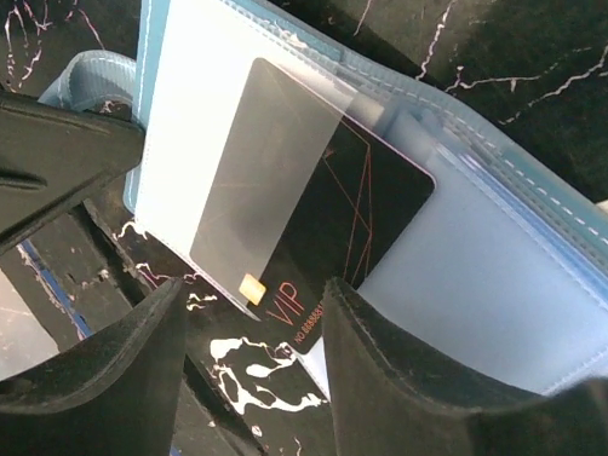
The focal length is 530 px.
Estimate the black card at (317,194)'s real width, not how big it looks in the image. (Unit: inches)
2.1
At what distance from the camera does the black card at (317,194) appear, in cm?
13.7
